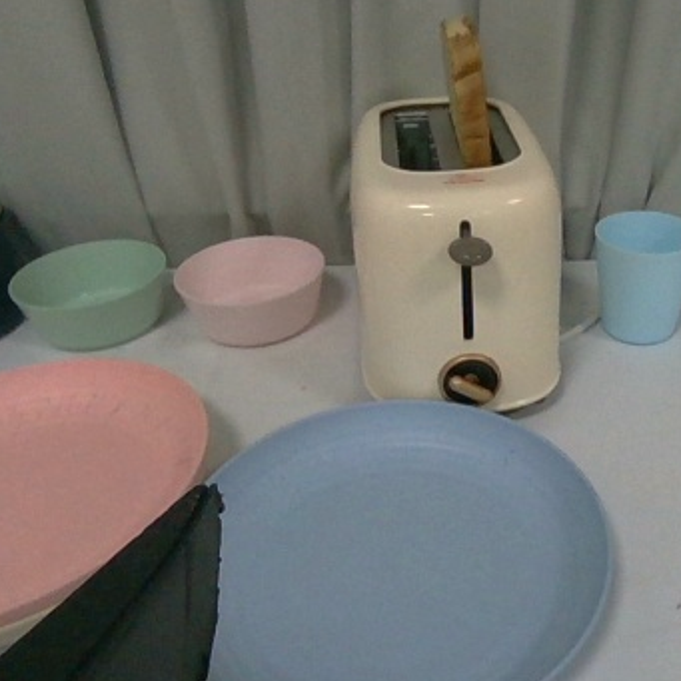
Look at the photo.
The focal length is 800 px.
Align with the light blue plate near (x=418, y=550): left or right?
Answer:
left
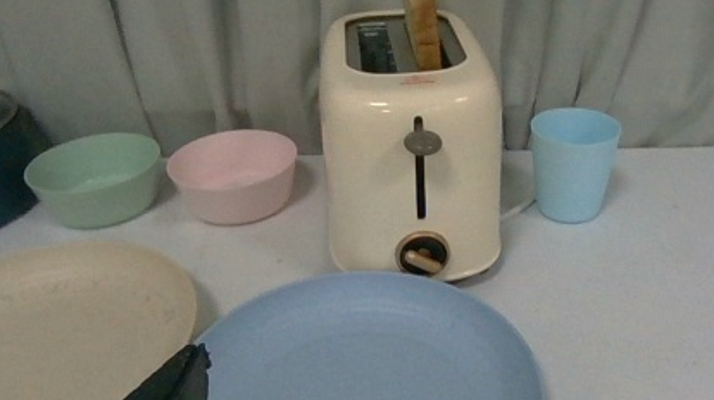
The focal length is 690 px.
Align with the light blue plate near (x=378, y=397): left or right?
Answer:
left
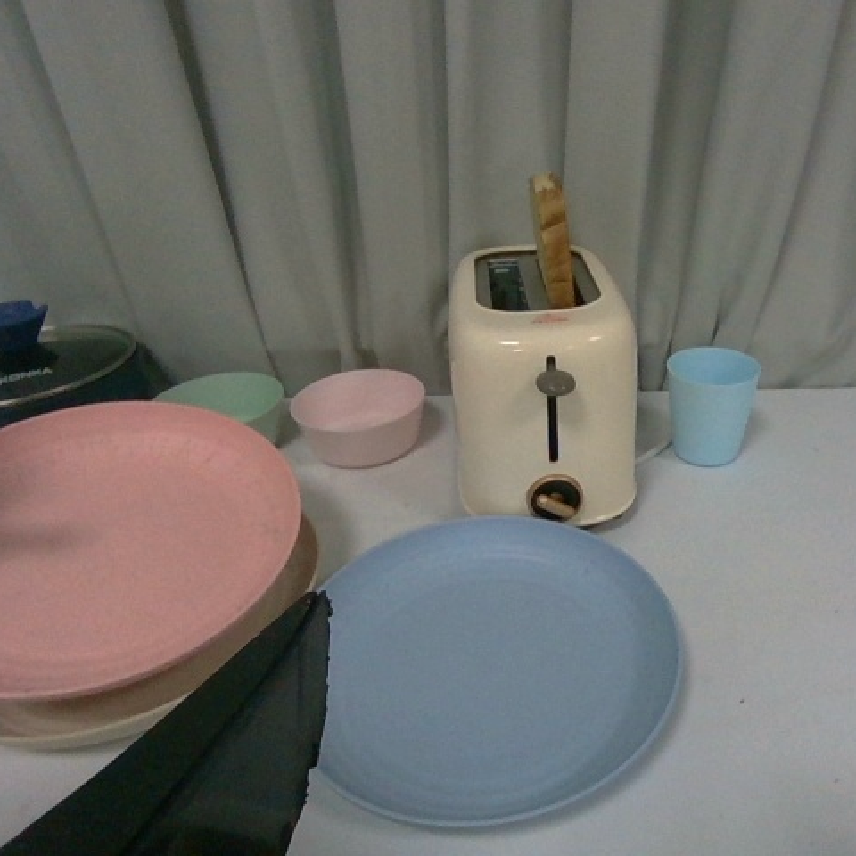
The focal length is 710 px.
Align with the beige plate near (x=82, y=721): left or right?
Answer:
left
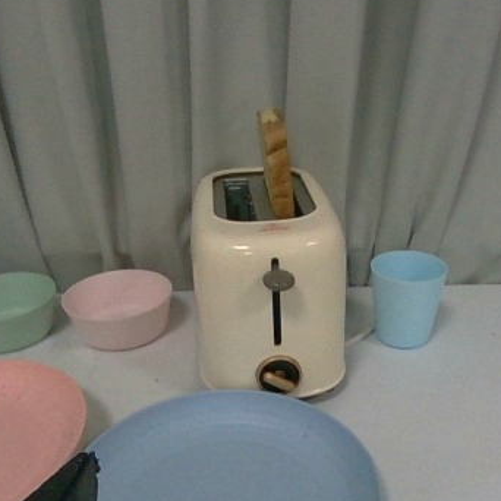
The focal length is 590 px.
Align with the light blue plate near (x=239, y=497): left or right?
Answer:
left
